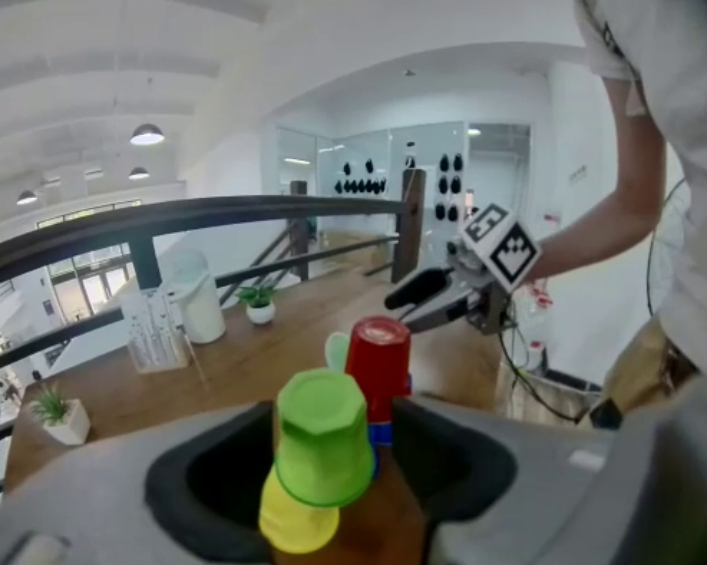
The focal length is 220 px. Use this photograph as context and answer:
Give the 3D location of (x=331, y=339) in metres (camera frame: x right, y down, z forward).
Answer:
(-0.032, 0.088, 0.326)

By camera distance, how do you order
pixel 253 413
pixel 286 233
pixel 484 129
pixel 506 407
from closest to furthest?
pixel 253 413
pixel 506 407
pixel 286 233
pixel 484 129

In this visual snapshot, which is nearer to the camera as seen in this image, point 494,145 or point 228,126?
point 228,126

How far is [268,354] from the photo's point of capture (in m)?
0.359

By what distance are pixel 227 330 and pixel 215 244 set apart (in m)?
1.730

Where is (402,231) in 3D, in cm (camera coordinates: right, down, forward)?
(34.8, -36.2, 152.4)

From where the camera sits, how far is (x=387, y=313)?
0.540 m

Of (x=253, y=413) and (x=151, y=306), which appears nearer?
(x=253, y=413)

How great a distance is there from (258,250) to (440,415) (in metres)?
2.381

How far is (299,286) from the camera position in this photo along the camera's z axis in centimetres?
69.0

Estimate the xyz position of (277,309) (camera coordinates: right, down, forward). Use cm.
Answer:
(-19.4, 6.7, 52.7)

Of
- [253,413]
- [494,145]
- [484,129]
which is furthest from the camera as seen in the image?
[494,145]

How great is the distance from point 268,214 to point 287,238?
6.309 feet

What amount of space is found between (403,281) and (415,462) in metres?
0.279

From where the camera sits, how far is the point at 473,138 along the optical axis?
323.1 cm

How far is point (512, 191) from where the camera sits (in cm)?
353.1

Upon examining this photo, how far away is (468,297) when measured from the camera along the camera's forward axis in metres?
0.241

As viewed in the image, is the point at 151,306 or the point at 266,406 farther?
the point at 151,306

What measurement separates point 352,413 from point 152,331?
38.3 cm

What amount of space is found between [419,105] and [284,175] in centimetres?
244.8

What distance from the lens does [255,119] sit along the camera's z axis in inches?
89.80

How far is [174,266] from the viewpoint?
1.017 ft

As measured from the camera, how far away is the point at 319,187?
393.7cm
